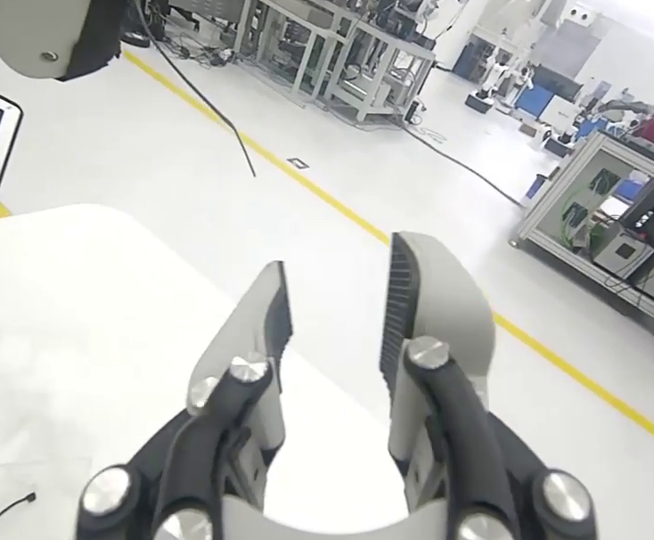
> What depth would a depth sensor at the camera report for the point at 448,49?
568 cm
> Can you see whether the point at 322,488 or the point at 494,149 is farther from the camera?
the point at 494,149
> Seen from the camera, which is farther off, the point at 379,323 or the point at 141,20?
the point at 141,20
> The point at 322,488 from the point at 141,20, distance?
379 cm
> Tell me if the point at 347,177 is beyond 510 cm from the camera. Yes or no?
no
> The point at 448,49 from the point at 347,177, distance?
425 cm
